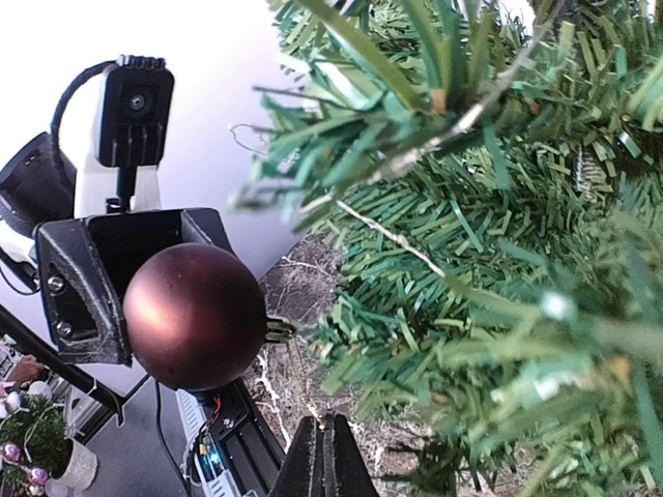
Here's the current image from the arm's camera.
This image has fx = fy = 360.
camera proximity the point at (241, 29) vs the point at (162, 113) = The point at (162, 113)
measured distance the point at (162, 113) to the point at (313, 310) = 41.4 cm
spatial distance the point at (296, 256) to the point at (241, 29) = 45.2 cm
